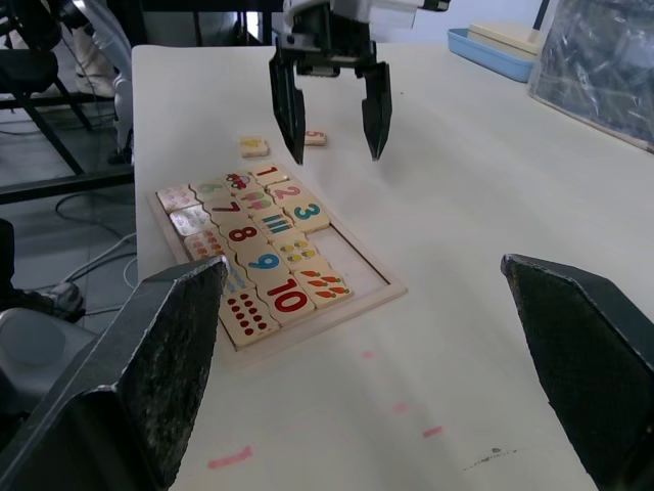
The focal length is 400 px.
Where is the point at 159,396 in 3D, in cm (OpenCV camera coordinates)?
(-2.7, 2.5, 6.5)

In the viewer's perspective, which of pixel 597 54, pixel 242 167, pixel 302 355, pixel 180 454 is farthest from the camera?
pixel 597 54

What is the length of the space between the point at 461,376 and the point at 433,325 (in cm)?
3.7

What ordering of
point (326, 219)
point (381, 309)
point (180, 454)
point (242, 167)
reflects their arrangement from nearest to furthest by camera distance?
point (180, 454) < point (381, 309) < point (326, 219) < point (242, 167)

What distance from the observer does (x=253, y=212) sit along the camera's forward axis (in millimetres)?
330

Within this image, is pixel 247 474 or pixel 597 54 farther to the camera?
pixel 597 54

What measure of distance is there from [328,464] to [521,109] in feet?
1.884

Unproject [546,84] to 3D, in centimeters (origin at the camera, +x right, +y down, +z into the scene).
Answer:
(32.6, -23.7, 59.4)

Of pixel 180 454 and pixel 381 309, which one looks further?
pixel 381 309

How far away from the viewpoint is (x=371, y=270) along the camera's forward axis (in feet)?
0.951

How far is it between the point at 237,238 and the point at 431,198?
0.182 metres

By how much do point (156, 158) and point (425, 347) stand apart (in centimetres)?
31.6

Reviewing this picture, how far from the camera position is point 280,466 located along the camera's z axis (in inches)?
7.20

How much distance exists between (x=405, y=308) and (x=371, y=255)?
55 mm

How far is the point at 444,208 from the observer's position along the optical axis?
361 millimetres

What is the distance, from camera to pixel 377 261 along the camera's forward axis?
299 millimetres

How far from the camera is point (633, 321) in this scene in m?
0.065

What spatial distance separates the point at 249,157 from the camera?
1.361ft

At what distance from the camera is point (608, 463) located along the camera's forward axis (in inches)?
2.58

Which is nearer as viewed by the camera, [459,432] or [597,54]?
[459,432]

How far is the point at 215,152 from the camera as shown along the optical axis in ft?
1.364

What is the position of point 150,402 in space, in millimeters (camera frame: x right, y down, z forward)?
(-27, 25, 62)

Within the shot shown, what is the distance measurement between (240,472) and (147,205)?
0.775ft
